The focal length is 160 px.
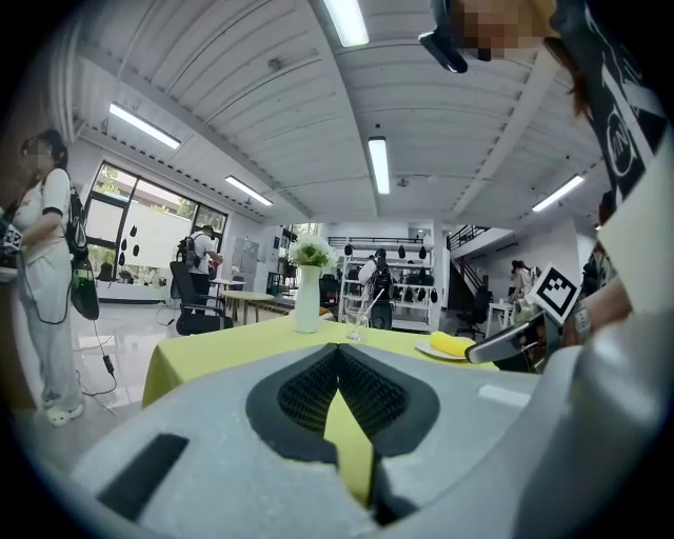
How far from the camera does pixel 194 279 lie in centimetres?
174.6

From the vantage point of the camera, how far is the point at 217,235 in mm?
3979

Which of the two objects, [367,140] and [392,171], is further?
[392,171]

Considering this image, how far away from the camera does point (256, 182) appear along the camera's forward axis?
2878 millimetres

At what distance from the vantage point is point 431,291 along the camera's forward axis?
3109 mm

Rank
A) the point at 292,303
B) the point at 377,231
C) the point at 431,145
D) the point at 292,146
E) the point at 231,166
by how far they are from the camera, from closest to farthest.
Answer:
the point at 431,145, the point at 292,146, the point at 231,166, the point at 292,303, the point at 377,231

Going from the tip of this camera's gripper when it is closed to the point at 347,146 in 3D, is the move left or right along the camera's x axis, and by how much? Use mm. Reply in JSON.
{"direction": "right", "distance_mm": 141}

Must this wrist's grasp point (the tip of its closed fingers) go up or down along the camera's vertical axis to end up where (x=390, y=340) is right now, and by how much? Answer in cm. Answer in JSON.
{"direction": "down", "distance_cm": 19.7}

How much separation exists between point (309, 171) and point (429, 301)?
362.2 centimetres

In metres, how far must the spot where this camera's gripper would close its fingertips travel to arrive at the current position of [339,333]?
0.466

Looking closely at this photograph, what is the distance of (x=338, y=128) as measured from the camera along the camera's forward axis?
66.91 inches

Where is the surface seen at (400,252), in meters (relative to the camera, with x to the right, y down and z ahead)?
(1.313, -0.300, 3.131)

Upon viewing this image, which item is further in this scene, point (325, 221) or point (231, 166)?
point (325, 221)

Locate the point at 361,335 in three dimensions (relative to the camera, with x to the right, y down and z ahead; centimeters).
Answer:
(8.7, 24.1, 52.8)

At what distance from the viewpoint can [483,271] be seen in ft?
17.599

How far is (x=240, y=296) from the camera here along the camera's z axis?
1.537m

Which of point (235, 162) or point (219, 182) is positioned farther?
point (219, 182)

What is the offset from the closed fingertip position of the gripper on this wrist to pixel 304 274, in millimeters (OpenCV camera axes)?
(-120, -27, 440)

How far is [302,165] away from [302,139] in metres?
0.610

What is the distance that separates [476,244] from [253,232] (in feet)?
27.022

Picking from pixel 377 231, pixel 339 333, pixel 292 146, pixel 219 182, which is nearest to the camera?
pixel 339 333

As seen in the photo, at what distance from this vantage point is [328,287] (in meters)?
3.836

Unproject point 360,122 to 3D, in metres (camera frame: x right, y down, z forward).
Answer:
(0.295, -1.782, 1.555)

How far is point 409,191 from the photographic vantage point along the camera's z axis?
293.3 centimetres

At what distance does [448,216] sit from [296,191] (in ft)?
12.166

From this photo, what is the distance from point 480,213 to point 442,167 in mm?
2177

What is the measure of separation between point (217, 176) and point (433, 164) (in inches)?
167.05
